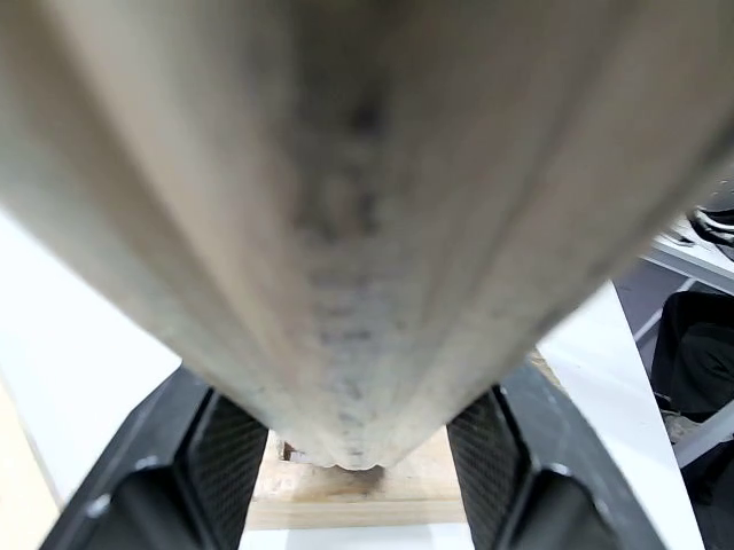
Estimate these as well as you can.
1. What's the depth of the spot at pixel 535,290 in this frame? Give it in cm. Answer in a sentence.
The z-distance from the camera to the spot at pixel 535,290 is 5 cm.
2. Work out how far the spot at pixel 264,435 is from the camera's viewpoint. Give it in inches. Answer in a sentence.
Measured from the camera, the spot at pixel 264,435 is 3 in away.
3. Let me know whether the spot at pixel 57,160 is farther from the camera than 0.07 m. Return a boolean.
false
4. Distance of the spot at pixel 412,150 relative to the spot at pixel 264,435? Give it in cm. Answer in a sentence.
The spot at pixel 264,435 and the spot at pixel 412,150 are 7 cm apart.
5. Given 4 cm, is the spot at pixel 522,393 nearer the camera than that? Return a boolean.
false
